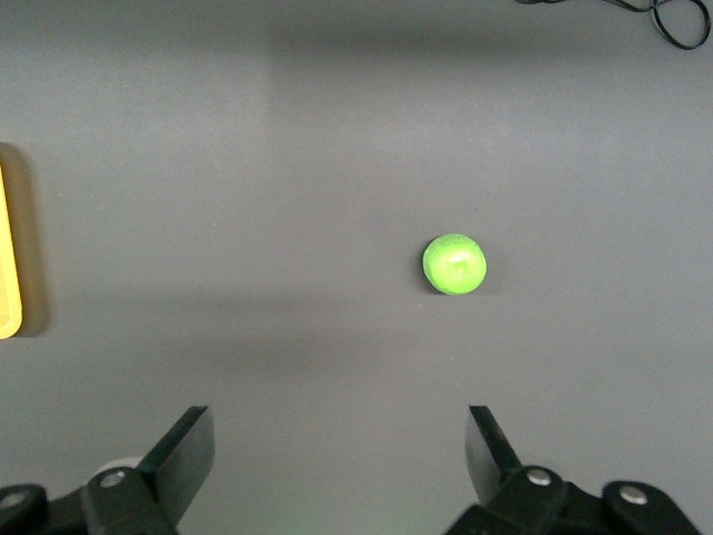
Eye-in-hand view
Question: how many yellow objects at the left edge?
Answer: one

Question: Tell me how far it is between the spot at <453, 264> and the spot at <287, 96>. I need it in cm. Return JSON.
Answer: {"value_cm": 29.0}

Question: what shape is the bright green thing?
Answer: round, like a ball

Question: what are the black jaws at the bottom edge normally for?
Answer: gripping and picking up objects

